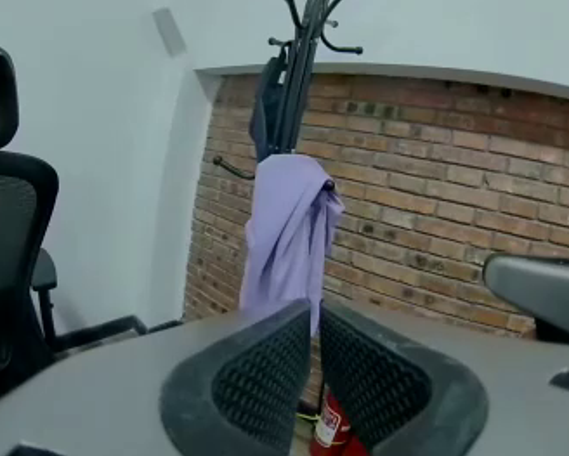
So how far away from us is the rack at (309, 14) in this picture?
1. 26.5 inches
2. 16.8 inches
-> 2.
The surface at (103, 123) is it farther from camera than the surface at (337, 56)?
1. No
2. Yes
-> 2.
Give me the range from the camera to the surface at (380, 2).
1. 23.1 inches
2. 12.9 inches
3. 7.2 inches
-> 1.
How far off is the surface at (420, 144) from whoever took this picture?
1. 183.2 inches
2. 98.9 inches
3. 53.3 inches
4. 28.8 inches
-> 4.
How far from the camera would you say the surface at (106, 42) is?
1. 31.4 inches
2. 46.1 inches
-> 1.
The surface at (372, 264): less than 10 inches from camera?
1. No
2. Yes
-> 1.
From the camera, how far is the surface at (467, 80)?
1. 22.8 inches
2. 5.1 inches
3. 10.8 inches
4. 2.4 inches
-> 1.
